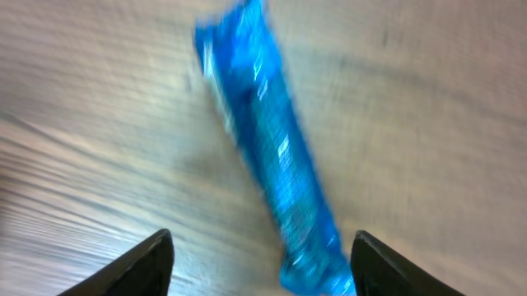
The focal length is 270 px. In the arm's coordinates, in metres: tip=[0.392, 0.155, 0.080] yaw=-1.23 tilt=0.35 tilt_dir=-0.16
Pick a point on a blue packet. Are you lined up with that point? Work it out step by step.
Blue packet: pixel (236, 48)
Where the gripper would land: (239, 182)
Error right in the image ≈ -0.002 m
Error up in the image ≈ 0.084 m
Image right, in the arm's axes = (cos(yaw), sin(yaw)) = (cos(-1.23), sin(-1.23)) = (0.334, -0.942)
Image up, in the arm's axes = (-sin(yaw), cos(yaw)) = (0.942, 0.334)
Move = error right × image right + error up × image up = -0.002 × (0.334, -0.942) + 0.084 × (0.942, 0.334) = (0.078, 0.030) m
Goal = tip + move = (0.392, 0.155) + (0.078, 0.030) = (0.470, 0.185) m
Distance to move = √(0.078² + 0.030²) = 0.084 m
Lined up (within 0.02 m)? 0.084 ≥ 0.02, so no
